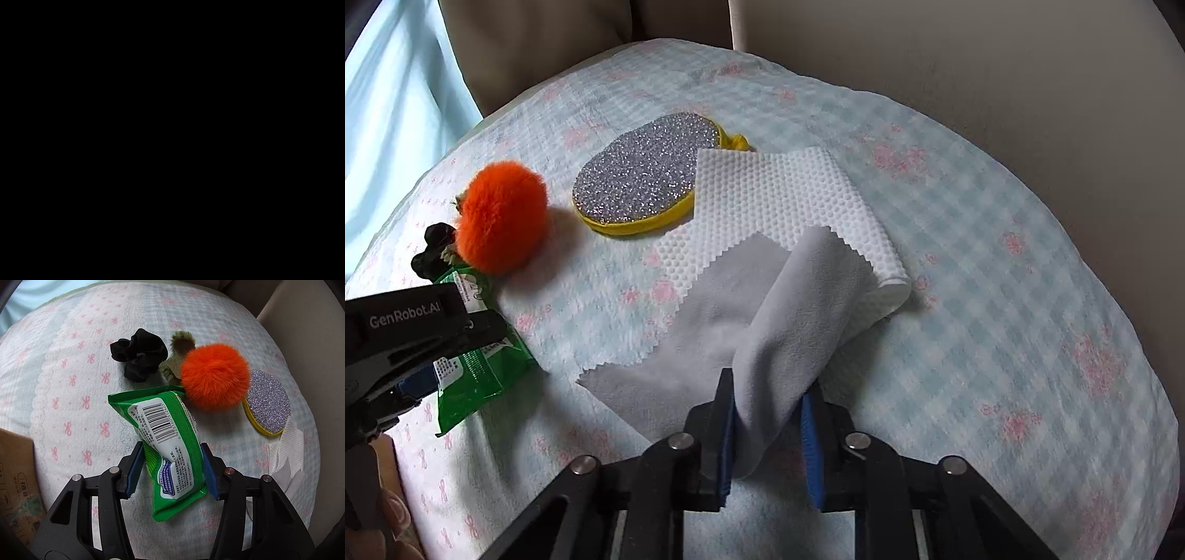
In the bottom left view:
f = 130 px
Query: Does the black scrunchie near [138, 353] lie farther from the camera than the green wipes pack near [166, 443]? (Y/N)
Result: Y
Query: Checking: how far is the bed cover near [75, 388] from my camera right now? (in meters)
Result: 0.120 m
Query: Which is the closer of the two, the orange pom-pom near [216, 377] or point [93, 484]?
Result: point [93, 484]
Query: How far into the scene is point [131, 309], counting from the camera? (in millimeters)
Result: 181 mm
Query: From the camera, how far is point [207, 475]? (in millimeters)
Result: 82 mm
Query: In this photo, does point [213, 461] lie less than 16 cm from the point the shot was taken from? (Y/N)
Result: Y
